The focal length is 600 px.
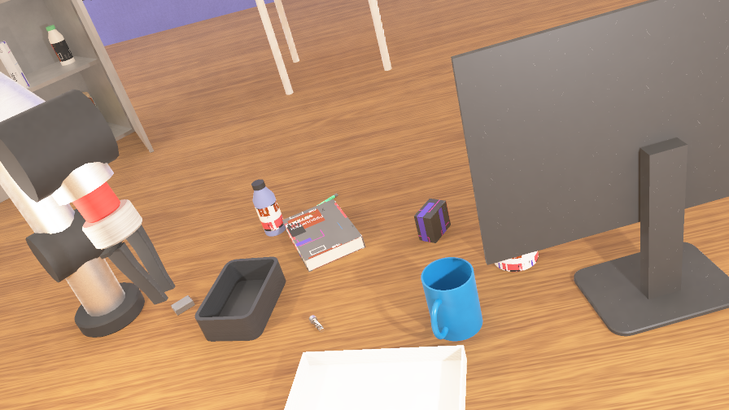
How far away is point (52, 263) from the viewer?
114.7 cm

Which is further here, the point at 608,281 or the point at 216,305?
the point at 216,305

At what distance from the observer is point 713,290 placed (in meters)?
0.956

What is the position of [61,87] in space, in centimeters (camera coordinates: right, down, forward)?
(-117.6, -45.6, 232.5)

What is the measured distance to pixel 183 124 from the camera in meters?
2.254

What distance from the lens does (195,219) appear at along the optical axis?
159.7cm

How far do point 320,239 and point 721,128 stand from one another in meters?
0.780

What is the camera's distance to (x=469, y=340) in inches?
39.58

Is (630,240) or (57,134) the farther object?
(630,240)

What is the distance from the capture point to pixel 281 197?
1.586 metres

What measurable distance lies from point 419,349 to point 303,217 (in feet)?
1.762

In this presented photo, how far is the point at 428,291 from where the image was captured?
0.976m

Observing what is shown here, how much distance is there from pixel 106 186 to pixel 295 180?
83.5 cm

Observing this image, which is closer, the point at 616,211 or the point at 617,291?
the point at 616,211

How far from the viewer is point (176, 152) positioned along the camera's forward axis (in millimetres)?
2029

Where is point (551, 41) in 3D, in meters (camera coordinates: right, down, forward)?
(0.237, -0.208, 0.760)

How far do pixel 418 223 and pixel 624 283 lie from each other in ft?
1.355
